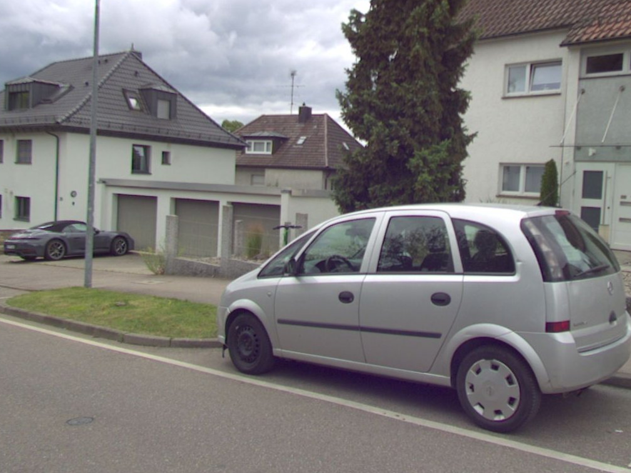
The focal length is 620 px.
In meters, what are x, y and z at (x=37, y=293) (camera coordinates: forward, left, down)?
(13.98, 6.05, 1.20)

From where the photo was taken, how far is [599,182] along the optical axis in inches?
580

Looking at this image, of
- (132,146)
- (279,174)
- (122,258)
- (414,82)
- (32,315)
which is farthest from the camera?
(279,174)

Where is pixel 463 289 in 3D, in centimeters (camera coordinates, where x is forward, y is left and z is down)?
(447, -107, 37)

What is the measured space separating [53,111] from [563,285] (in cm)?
3191

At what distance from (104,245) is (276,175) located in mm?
22307

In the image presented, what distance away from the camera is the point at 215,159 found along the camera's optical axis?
118 feet

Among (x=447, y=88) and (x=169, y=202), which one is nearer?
(x=447, y=88)

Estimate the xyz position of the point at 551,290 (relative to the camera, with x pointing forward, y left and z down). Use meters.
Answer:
(4.10, -1.57, 0.35)

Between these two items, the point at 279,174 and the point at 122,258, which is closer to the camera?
the point at 122,258

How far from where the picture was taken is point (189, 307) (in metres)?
10.2

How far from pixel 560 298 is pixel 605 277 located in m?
0.58

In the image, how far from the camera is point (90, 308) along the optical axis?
10343 mm

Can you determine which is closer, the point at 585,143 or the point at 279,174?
the point at 585,143

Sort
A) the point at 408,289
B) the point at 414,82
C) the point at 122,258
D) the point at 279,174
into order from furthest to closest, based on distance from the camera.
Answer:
the point at 279,174 → the point at 122,258 → the point at 414,82 → the point at 408,289

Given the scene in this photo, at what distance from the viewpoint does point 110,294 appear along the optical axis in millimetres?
12992

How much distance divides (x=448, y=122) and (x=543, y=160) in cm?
507

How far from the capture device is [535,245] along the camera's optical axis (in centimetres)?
432

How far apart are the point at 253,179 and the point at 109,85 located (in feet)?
50.0

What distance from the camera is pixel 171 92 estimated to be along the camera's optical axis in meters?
35.5

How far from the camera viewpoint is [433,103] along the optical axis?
1231 centimetres

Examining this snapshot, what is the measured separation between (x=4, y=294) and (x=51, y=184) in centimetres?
1664

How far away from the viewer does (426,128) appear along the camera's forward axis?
12.3 meters
